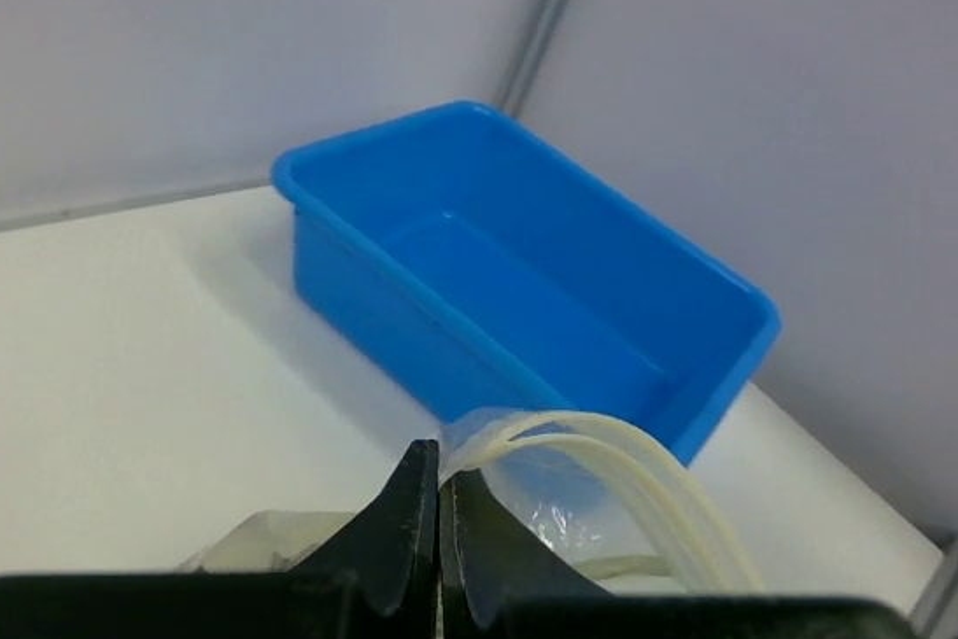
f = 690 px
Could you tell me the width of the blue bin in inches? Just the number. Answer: 15.4
